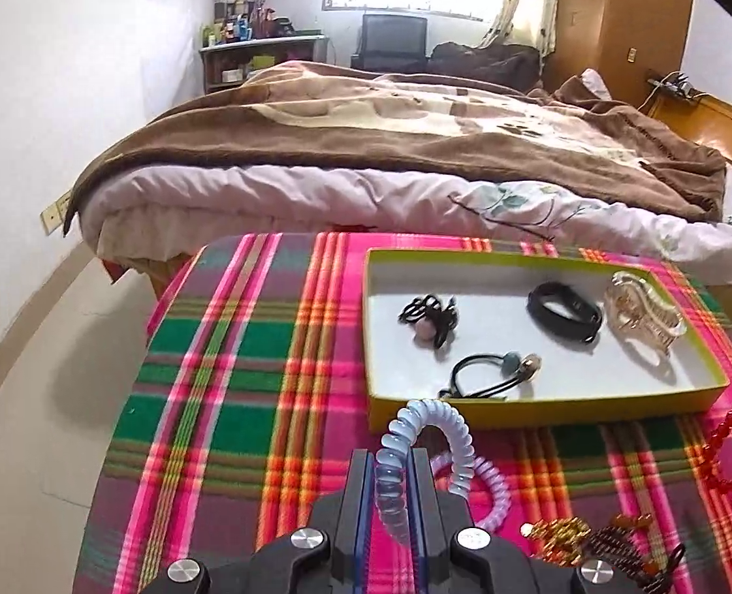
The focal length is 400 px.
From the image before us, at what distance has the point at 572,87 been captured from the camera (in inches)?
66.04

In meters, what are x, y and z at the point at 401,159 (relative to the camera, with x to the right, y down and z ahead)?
(0.061, -0.253, 0.704)

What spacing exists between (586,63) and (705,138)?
793 mm

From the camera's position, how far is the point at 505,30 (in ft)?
7.138

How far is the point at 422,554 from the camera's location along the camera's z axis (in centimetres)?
6.7

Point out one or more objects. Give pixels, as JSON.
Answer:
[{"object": "pale blue coil hair tie", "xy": [430, 428]}]

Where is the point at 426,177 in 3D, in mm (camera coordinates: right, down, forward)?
(99, -206, 664)

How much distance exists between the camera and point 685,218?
0.732m

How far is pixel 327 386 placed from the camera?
0.252 metres

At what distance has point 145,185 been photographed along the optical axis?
2.003 ft

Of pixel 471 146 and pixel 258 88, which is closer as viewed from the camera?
pixel 471 146

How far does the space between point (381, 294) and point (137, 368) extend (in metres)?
0.864

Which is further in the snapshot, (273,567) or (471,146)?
(471,146)

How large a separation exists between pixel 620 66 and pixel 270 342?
7.601ft

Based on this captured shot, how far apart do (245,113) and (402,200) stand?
1.446 ft

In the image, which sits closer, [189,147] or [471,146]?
[189,147]

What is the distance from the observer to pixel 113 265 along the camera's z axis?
2.477ft

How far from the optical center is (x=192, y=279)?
0.343m
